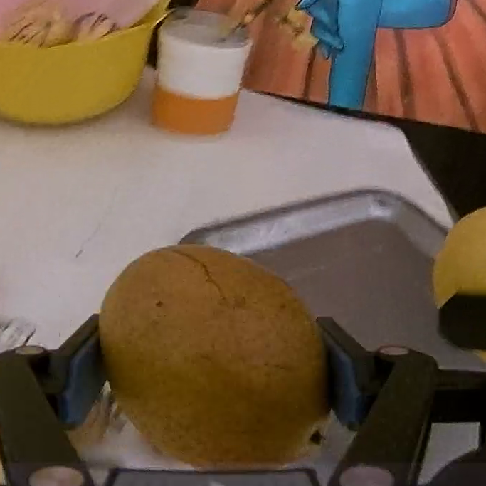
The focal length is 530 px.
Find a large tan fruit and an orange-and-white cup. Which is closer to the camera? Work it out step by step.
Large tan fruit: at (213, 349), depth ~ 11.1 cm
Orange-and-white cup: at (205, 53), depth ~ 43.9 cm
Compare the depths: 11.1 < 43.9
Answer: large tan fruit
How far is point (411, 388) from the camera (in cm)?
8.5
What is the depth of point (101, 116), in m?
0.499
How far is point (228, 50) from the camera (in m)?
0.443
